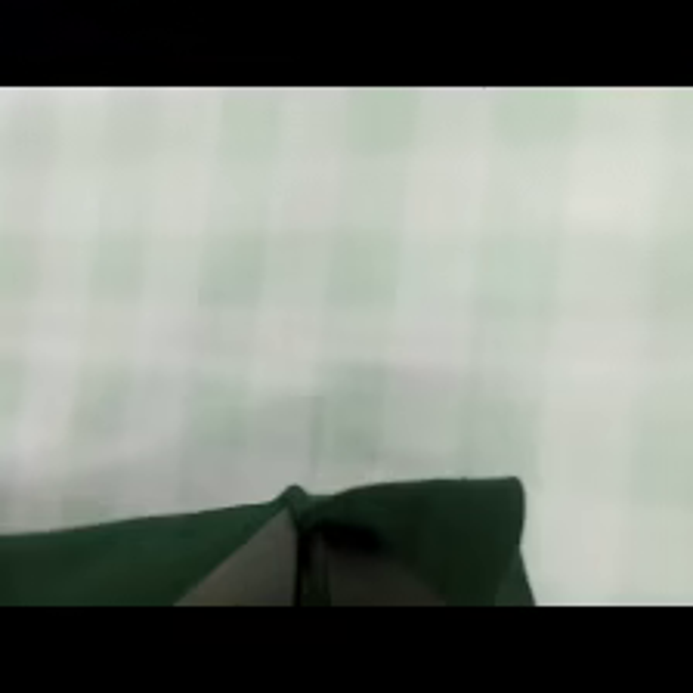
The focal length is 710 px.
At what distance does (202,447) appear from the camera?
40.0cm

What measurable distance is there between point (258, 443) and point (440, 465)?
0.100 m

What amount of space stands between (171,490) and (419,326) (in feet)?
0.547

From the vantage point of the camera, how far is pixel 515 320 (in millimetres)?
344

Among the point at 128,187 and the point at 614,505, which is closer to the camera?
the point at 614,505

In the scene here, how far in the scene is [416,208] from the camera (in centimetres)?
36.6

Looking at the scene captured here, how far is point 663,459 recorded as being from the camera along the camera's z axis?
315 millimetres

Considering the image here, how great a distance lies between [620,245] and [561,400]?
0.076m

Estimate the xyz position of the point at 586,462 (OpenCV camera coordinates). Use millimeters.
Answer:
(132, 35, 327)

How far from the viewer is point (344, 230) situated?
1.245 feet

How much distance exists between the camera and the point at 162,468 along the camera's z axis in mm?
408

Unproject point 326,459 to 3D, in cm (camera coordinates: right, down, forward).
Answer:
(1.4, 3.9, 37.3)

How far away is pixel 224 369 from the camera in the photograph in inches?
15.69

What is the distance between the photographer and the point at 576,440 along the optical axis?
1.080 ft

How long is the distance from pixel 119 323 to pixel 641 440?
289mm

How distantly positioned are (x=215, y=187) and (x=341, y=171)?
0.250 feet

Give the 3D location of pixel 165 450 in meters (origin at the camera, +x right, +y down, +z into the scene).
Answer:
(-0.078, 0.037, 0.408)

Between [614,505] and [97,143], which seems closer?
[614,505]

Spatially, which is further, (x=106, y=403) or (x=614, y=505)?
(x=106, y=403)

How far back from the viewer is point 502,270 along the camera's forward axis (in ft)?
1.140

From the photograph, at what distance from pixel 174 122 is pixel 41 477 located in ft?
0.757
